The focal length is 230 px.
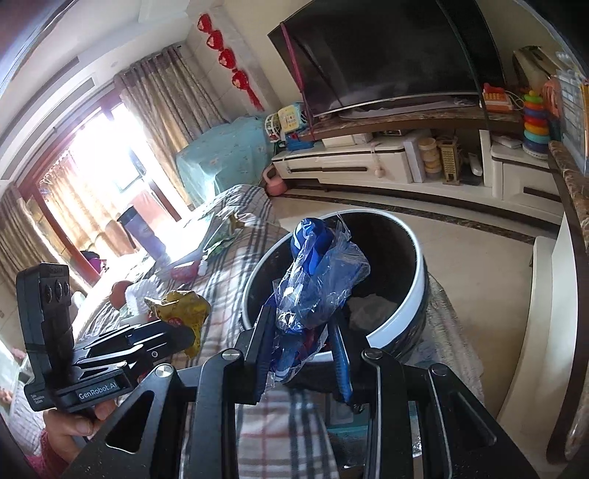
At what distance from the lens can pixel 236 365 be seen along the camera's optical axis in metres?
0.074

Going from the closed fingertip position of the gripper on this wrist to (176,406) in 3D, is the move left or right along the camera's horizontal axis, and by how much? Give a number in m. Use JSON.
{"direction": "left", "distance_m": 0.042}

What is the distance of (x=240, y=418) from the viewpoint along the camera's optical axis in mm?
164

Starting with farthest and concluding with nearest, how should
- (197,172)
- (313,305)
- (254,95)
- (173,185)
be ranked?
(173,185) → (197,172) → (254,95) → (313,305)

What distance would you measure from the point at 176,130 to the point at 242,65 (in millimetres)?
1095

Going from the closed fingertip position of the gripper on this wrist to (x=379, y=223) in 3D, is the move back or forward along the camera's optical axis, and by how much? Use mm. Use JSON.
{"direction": "forward", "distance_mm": 132}

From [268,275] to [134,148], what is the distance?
2.731 m

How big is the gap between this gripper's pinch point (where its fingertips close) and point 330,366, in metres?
0.061

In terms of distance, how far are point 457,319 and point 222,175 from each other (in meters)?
1.728

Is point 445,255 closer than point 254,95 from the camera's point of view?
Yes

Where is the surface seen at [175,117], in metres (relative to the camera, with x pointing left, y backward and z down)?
(1.383, -1.914, -1.514)

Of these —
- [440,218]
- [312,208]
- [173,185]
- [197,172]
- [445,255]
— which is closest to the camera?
[445,255]

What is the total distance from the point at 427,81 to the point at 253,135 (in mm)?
1390

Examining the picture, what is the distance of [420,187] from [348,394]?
3.560 feet

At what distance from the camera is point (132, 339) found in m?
0.159

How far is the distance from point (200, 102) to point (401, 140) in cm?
234.6

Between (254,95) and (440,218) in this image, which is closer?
(440,218)

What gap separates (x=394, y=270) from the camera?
28.2 cm

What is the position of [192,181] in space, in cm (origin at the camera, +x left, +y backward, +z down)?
(106.0, -199.5, -71.5)

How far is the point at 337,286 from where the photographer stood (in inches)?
4.35

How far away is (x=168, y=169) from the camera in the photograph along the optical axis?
2055mm

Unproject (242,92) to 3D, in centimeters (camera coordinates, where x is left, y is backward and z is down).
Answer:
(51.6, -165.2, -147.0)

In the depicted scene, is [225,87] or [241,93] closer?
[241,93]

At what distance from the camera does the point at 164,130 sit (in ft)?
6.188

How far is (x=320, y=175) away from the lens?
1.419 metres

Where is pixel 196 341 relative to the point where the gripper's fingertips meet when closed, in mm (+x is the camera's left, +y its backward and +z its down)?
(85, -33, 36)

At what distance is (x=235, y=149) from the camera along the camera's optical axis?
1.678 m
